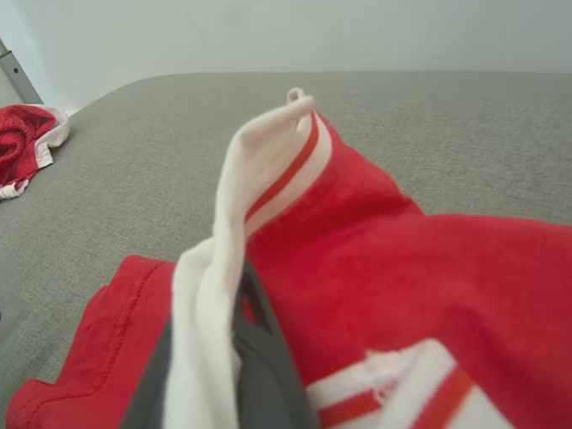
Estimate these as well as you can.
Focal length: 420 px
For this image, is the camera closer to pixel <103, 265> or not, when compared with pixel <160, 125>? yep
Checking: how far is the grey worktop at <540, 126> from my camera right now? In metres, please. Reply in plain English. By my estimate, the grey worktop at <540, 126> is 0.265m from the camera.
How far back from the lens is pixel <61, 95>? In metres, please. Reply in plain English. The distance between the lens and pixel <61, 95> is 1.048m.
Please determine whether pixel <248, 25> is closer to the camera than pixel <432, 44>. nope
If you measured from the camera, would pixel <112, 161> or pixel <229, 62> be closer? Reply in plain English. Of pixel <112, 161> and pixel <229, 62>, the lower depth value goes to pixel <112, 161>.
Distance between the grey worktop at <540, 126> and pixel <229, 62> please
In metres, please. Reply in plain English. The distance of the grey worktop at <540, 126> from pixel <229, 62> is about 0.532m.
